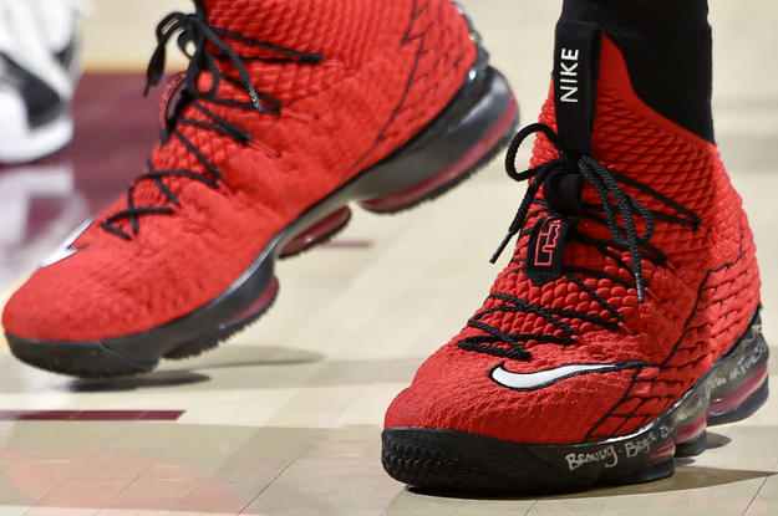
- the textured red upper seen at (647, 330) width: 0.12 meters.
